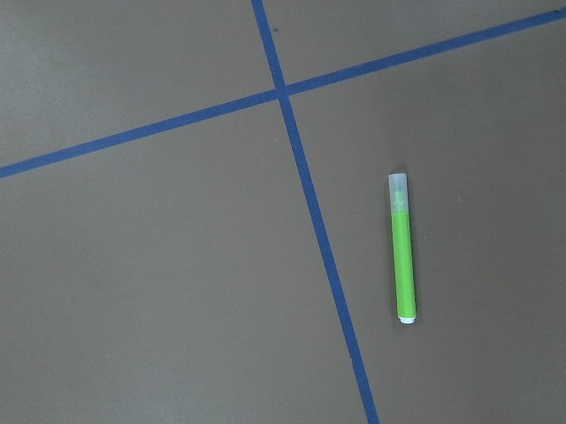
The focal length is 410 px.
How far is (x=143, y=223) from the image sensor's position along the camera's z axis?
15.28 inches

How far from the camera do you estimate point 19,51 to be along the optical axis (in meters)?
0.40

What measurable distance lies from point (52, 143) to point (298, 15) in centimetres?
26.5

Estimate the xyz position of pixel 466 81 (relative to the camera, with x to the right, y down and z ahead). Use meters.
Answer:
(0.170, -0.123, 0.381)

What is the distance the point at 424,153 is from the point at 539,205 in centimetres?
11.6

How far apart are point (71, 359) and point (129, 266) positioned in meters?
0.10

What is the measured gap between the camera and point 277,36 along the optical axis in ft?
1.27

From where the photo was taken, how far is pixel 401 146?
1.252ft

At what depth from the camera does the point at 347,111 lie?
0.38 m

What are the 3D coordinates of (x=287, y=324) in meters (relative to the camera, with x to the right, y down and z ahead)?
(0.004, 0.103, 0.381)

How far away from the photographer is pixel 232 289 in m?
0.38

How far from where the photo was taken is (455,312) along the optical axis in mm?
376

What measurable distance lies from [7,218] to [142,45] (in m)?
0.21

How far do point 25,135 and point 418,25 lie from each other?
389 mm

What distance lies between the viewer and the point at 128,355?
386 mm

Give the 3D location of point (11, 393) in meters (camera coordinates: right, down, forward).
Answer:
(-0.259, 0.172, 0.389)

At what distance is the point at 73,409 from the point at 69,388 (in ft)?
0.07

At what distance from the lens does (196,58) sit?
390 millimetres
